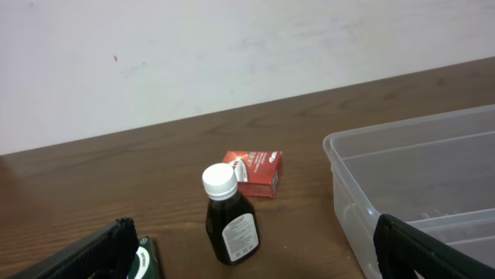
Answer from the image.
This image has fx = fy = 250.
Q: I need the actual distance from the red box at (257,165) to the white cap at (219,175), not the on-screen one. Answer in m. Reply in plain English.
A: Straight-line distance, the red box at (257,165) to the white cap at (219,175): 0.13 m.
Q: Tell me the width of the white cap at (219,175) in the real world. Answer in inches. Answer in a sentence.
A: To grasp the white cap at (219,175), the gripper must open about 1 in.
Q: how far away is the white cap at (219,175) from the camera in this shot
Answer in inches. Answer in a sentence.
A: The depth of the white cap at (219,175) is 9 in.
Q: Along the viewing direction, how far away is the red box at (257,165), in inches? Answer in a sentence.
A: From the viewpoint of this photo, the red box at (257,165) is 14 in away.
